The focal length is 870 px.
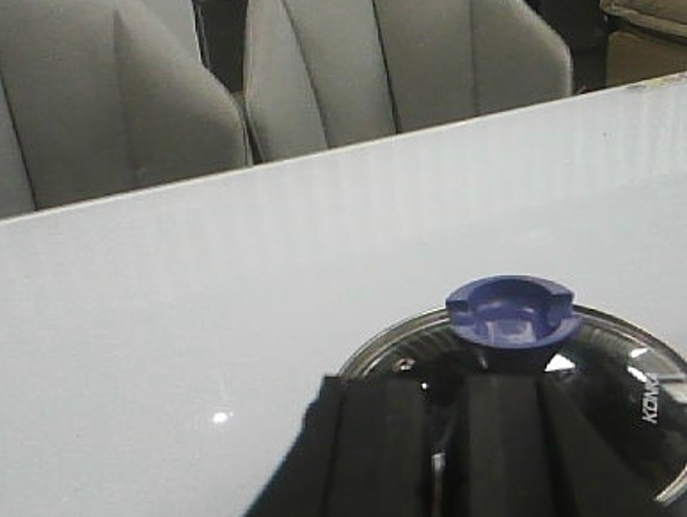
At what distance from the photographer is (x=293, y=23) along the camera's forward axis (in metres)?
1.201

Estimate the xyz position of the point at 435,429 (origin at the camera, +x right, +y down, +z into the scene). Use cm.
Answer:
(4.4, 8.1, 41.2)

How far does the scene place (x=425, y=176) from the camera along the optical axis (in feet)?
2.853

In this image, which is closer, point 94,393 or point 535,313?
point 535,313

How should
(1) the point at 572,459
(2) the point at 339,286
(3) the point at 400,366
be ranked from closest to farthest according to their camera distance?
(1) the point at 572,459 → (3) the point at 400,366 → (2) the point at 339,286

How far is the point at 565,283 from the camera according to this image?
0.654 metres

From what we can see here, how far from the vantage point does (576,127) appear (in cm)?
95.9

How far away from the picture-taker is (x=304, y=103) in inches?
47.11

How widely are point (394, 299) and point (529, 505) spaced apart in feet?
1.872

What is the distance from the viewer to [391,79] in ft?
4.214

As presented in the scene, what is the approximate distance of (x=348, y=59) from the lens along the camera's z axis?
49.01 inches

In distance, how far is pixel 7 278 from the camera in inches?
29.88

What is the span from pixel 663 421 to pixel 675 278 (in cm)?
31.2

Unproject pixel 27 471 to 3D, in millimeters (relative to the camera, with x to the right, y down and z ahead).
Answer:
(-181, 122, 531)

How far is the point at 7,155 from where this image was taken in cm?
112.9

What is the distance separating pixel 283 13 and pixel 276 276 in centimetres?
59.1

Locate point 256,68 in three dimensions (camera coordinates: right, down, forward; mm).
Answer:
(-113, -248, 1149)

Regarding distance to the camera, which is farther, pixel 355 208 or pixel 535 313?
pixel 355 208

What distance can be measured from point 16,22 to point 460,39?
58.9cm

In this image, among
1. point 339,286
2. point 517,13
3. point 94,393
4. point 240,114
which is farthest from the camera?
point 517,13

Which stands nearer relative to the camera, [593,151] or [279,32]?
[593,151]

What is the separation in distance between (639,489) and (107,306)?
64.7 cm

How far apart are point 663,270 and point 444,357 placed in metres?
0.275
